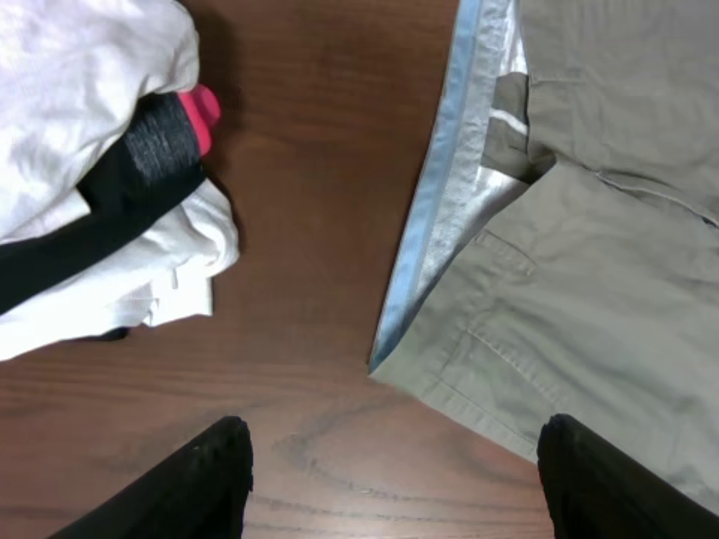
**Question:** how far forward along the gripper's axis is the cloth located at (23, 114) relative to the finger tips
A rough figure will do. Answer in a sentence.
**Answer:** In the pointing direction, the distance still to close between the jaws and the cloth located at (23, 114) is 16 cm.

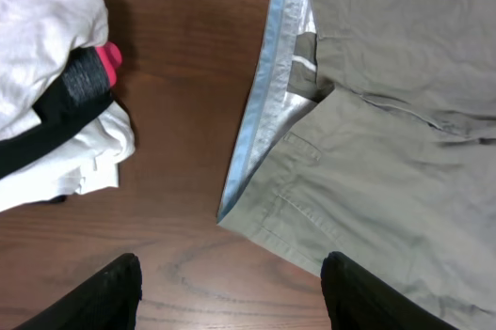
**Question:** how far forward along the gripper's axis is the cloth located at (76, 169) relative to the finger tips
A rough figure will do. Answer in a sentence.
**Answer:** In the pointing direction, the distance still to close between the jaws and the cloth located at (76, 169) is 20 cm.

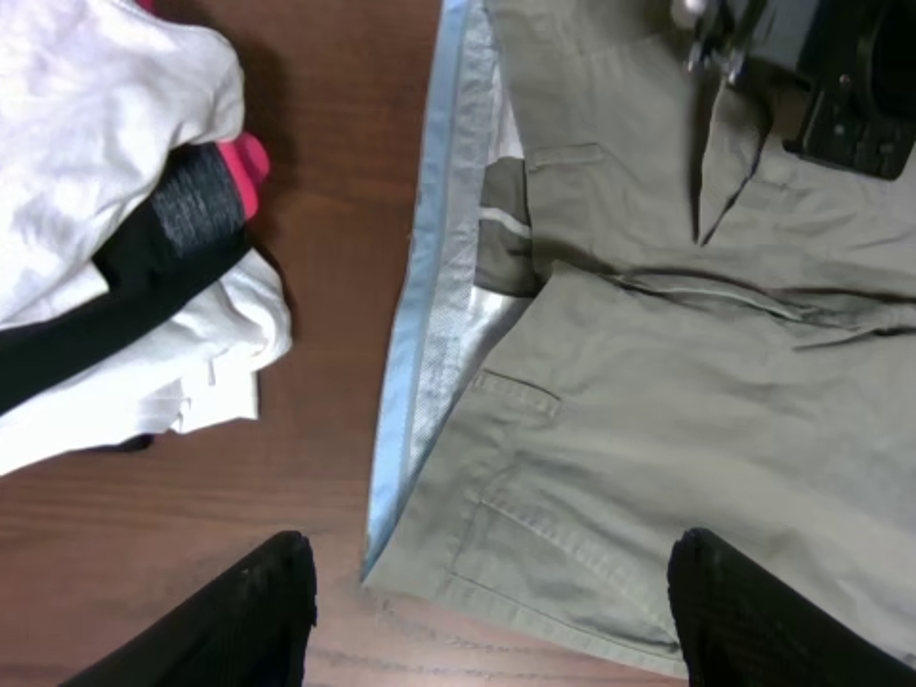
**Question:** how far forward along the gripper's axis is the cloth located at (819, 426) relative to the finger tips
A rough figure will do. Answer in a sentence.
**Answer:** In the pointing direction, the distance still to close between the jaws and the cloth located at (819, 426) is 26 cm.

